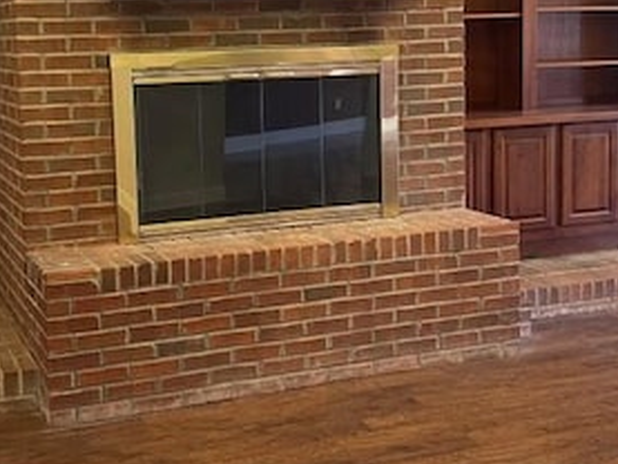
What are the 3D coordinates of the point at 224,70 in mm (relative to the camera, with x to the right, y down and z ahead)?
(-318, -607, 3809)

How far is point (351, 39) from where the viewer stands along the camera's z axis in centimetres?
401

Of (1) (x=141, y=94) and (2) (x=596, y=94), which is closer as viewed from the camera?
(1) (x=141, y=94)

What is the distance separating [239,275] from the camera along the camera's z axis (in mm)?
3700

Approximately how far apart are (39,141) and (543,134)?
102 inches

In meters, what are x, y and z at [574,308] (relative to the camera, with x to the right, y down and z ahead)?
(1.18, 0.33, 4.70)

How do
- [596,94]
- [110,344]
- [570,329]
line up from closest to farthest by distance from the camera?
[110,344], [570,329], [596,94]

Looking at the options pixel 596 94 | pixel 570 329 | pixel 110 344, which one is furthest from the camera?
pixel 596 94

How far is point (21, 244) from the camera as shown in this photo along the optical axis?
12.4 feet

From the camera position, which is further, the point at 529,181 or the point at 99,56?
the point at 529,181

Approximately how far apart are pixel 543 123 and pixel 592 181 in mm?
438

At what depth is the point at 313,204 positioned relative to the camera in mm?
4084

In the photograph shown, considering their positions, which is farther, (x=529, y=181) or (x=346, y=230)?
(x=529, y=181)

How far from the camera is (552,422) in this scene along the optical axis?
11.5 ft

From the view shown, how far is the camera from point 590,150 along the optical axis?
5.24 meters

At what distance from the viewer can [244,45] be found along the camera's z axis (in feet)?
12.6

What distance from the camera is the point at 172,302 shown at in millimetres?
3609

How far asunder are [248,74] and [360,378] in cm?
121

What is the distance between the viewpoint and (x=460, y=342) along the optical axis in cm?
413

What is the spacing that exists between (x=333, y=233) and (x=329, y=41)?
2.45 feet

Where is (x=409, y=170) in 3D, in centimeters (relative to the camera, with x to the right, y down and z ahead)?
(41, -25, 421)

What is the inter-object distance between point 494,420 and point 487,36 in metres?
2.61

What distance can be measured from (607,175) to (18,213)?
302cm
